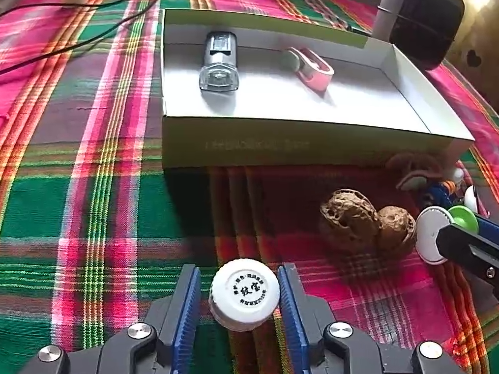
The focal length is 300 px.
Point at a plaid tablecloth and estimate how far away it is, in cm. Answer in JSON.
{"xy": [51, 235], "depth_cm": 12.4}
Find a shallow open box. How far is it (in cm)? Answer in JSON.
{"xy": [288, 147], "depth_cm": 16.0}
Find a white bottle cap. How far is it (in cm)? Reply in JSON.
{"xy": [244, 294], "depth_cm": 10.9}
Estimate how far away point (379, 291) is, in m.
0.139
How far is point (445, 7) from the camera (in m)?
0.257
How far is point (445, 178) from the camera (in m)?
0.180
